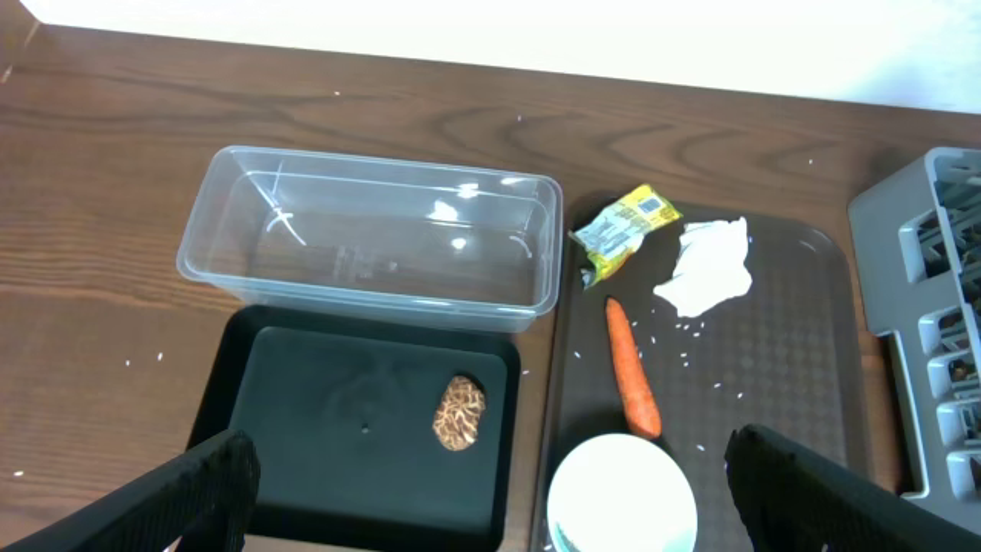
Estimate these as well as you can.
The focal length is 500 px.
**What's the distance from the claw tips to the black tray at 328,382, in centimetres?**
I estimate 41.0 centimetres.

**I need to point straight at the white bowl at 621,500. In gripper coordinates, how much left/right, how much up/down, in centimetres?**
The sideways and vertical offset from the gripper's axis to the white bowl at 621,500 is 10.9 centimetres to the right and 28.5 centimetres down.

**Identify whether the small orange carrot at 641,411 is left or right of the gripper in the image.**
Hmm, right.

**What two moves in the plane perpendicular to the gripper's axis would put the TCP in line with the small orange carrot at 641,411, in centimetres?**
It's 13.2 centimetres to the right and 23.2 centimetres down.

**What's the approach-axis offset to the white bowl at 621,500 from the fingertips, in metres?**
0.225 metres or so.

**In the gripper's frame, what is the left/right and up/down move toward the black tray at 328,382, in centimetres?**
The in-plane displacement from the gripper axis to the black tray at 328,382 amounts to 15.6 centimetres to the left and 22.4 centimetres down.

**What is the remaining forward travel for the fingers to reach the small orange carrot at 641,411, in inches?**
Close to 10.9 inches.

